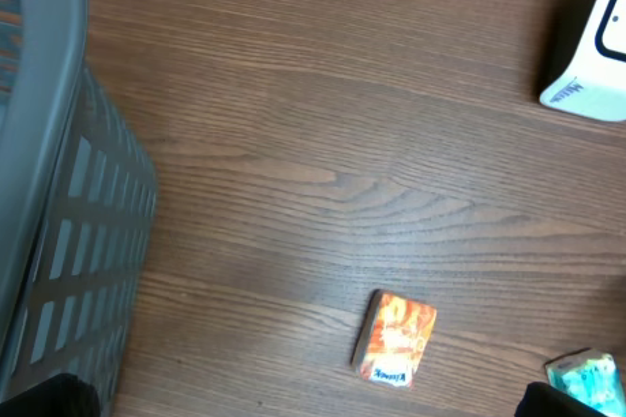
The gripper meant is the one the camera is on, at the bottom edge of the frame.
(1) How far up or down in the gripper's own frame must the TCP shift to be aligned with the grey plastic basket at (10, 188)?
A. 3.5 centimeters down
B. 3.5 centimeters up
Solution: B
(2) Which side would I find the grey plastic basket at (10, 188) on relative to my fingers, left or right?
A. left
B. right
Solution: A
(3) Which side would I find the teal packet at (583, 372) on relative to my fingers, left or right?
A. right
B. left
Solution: A
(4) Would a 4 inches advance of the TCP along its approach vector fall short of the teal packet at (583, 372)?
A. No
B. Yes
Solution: B
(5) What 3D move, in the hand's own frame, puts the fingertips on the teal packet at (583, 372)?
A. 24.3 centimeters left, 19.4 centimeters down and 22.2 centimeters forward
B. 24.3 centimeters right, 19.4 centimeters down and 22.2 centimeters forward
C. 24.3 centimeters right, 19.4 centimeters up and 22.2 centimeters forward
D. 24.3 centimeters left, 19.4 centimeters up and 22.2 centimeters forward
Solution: B
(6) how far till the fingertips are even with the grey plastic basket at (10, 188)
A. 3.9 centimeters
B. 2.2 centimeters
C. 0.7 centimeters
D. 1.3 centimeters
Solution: A
